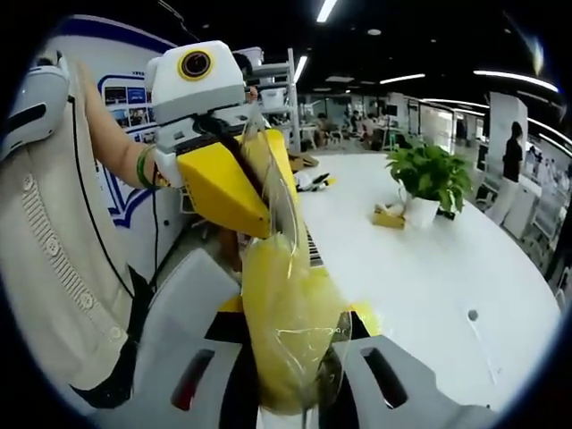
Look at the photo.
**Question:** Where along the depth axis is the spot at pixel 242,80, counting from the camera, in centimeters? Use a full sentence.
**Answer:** The distance from the camera to the spot at pixel 242,80 is 12.8 cm.

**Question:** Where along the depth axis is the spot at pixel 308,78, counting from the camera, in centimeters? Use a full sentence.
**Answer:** The distance from the camera to the spot at pixel 308,78 is 483.5 cm.

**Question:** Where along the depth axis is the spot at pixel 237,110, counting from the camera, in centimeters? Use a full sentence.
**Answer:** The distance from the camera to the spot at pixel 237,110 is 12.7 cm.

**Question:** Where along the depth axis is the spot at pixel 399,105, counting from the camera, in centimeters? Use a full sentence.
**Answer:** The distance from the camera to the spot at pixel 399,105 is 433.1 cm.

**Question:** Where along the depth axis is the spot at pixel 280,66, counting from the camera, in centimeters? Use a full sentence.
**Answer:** The distance from the camera to the spot at pixel 280,66 is 167.4 cm.

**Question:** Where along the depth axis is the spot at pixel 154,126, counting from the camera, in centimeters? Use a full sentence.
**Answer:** The distance from the camera to the spot at pixel 154,126 is 146.2 cm.

